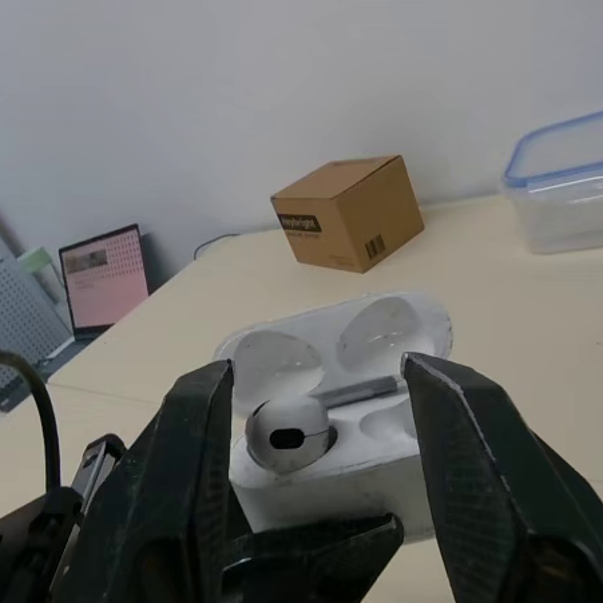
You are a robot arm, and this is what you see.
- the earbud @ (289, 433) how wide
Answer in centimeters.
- Roughly 1.7 cm.
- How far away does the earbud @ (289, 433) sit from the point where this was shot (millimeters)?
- Roughly 104 mm.
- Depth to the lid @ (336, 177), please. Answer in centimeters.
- Roughly 59.3 cm.
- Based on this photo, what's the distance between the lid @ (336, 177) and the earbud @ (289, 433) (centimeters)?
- Roughly 52.8 cm.
